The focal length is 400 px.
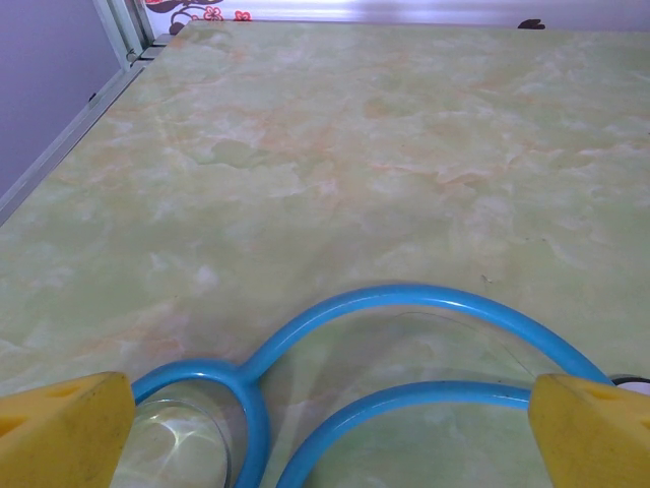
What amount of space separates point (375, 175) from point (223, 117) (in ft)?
0.417

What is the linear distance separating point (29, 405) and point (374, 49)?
36.3 cm

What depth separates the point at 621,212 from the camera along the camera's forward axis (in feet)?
0.716

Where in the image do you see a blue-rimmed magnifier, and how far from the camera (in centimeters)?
(406,300), 17.4 centimeters

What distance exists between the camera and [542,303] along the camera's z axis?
18.4 centimetres

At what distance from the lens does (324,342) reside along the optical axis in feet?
0.571

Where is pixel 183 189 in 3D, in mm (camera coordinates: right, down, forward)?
(-87, -33, 244)

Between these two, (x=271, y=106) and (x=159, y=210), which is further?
(x=271, y=106)

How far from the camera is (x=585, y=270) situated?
0.194 meters

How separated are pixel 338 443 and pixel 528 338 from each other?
0.084 metres

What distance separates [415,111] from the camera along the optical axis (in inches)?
11.41

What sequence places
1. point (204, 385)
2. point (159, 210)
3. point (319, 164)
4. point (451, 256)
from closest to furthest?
point (204, 385) → point (451, 256) → point (159, 210) → point (319, 164)

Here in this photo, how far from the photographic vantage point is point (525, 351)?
16.7cm

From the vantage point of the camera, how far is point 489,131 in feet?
0.889

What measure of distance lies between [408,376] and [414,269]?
0.183 feet

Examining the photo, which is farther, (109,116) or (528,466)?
(109,116)

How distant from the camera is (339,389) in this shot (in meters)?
0.161

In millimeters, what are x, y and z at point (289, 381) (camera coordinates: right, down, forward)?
(-14, 57, 163)
